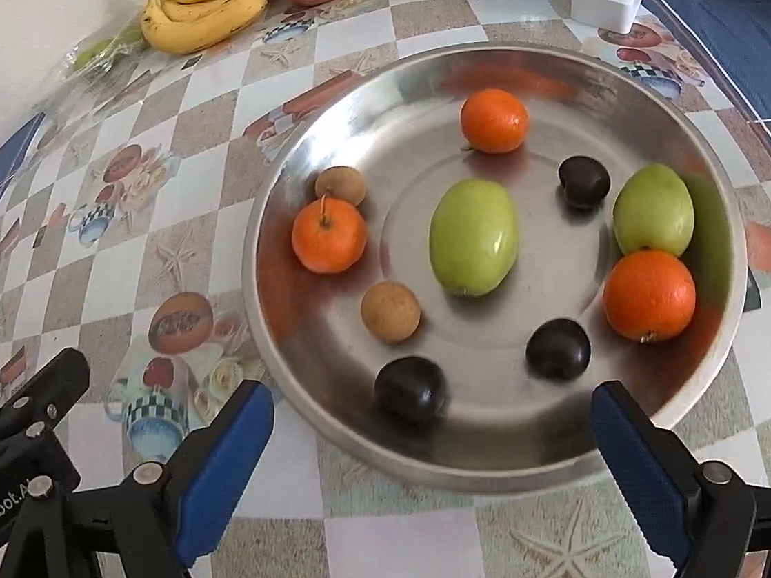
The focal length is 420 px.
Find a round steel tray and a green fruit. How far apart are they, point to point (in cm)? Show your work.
Round steel tray: at (512, 432), depth ≈ 15.9 cm
Green fruit: at (474, 226), depth ≈ 16.7 cm
Offset in the image plane ≈ 8.4 cm
Depth offset = 16.7 - 15.9 = 0.8 cm
Straight-line distance = √(offset in the image plane² + depth offset²) = √(8.4² + 0.8²) = 8.4 cm
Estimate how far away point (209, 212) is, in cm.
24.8
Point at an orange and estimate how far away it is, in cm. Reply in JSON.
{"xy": [650, 288], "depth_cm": 14.5}
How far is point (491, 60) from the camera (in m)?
0.226
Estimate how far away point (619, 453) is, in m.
0.088
